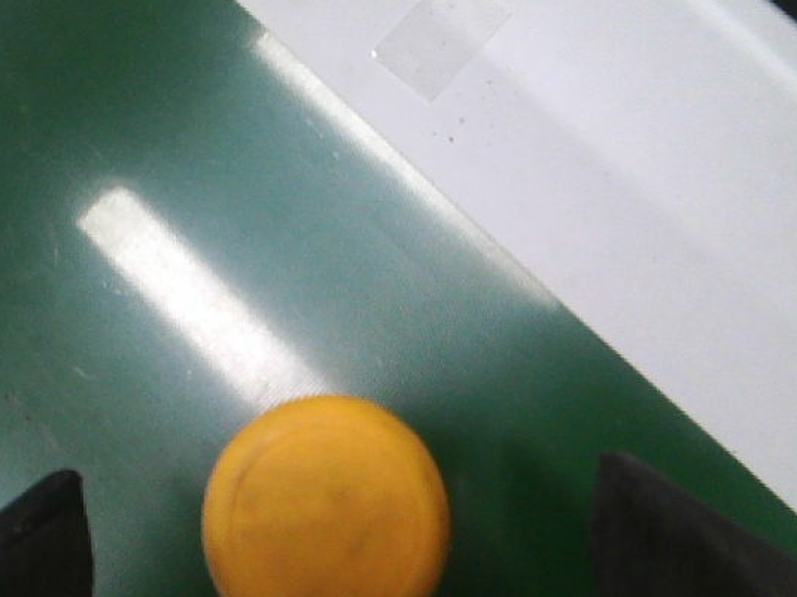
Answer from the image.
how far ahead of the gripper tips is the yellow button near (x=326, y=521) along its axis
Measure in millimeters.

6

